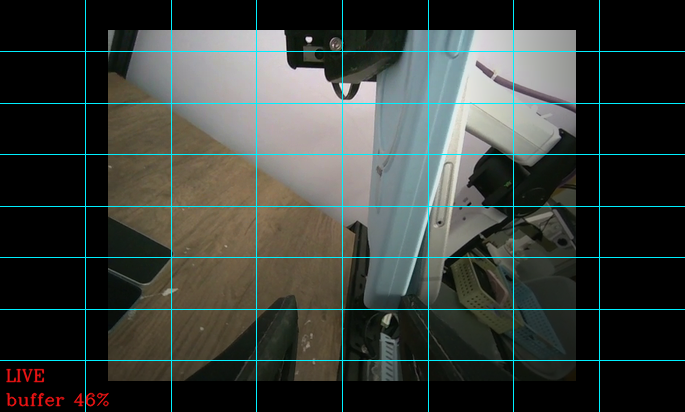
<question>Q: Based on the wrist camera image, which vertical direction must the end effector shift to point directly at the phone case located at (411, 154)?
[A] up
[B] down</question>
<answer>A</answer>
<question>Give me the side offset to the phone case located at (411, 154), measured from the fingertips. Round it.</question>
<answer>right: 2 cm</answer>
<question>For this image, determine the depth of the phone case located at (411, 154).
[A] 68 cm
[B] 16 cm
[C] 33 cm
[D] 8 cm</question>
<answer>D</answer>
